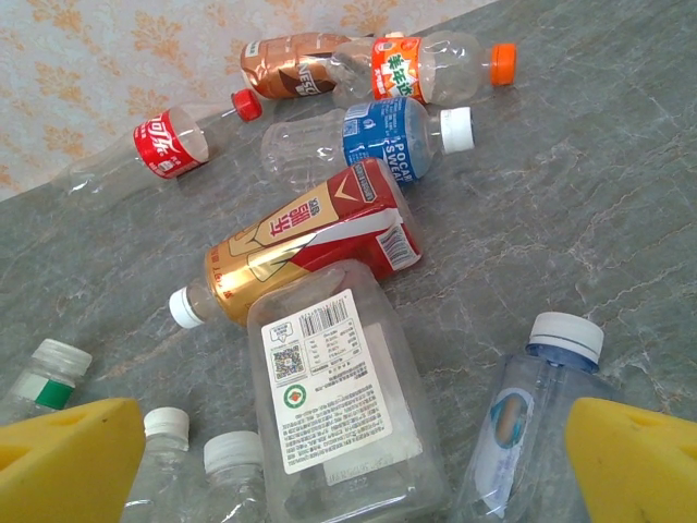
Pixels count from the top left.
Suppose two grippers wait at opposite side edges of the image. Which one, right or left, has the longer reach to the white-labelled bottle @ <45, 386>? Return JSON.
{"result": "right"}
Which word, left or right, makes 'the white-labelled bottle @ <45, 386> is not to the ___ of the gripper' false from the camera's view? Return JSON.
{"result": "left"}
